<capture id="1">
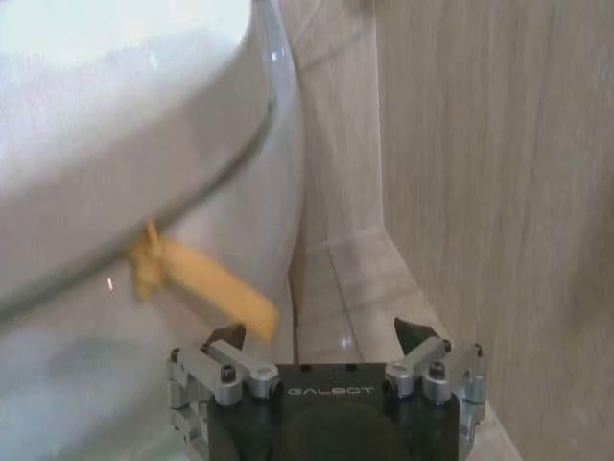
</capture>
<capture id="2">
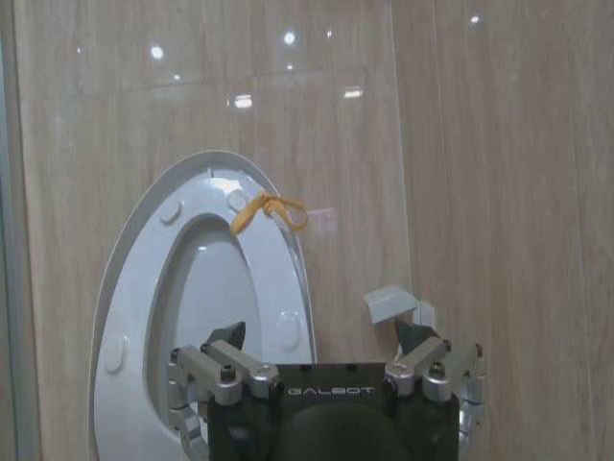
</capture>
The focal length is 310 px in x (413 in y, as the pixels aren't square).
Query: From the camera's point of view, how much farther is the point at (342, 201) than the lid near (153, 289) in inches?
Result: 13 inches.
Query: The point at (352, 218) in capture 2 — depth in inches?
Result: 35 inches.
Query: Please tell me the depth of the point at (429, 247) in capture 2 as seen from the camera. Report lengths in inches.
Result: 29 inches.
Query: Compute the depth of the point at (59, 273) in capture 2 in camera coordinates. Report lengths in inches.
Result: 34 inches.
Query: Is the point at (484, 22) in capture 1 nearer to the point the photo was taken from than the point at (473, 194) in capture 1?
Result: Yes.
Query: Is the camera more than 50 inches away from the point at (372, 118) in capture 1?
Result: No.
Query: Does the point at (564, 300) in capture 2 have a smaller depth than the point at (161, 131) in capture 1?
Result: No.
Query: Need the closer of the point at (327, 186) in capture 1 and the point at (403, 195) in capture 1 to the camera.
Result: The point at (403, 195) in capture 1.
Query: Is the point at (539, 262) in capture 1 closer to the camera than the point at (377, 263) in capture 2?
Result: Yes.
